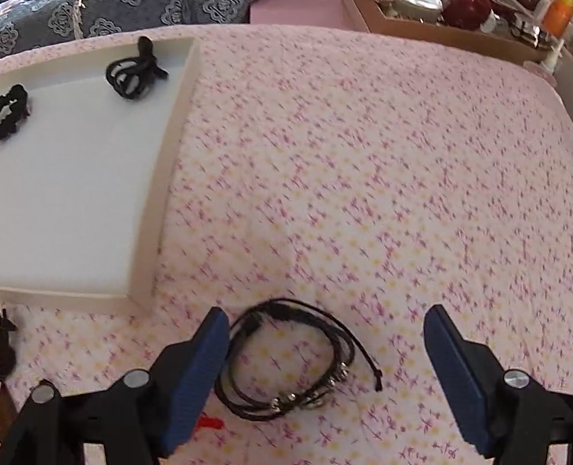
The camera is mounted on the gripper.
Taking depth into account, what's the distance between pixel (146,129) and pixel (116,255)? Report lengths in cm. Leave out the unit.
10.8
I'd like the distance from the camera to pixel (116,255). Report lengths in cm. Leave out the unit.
20.3
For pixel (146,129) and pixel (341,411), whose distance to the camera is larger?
pixel (146,129)
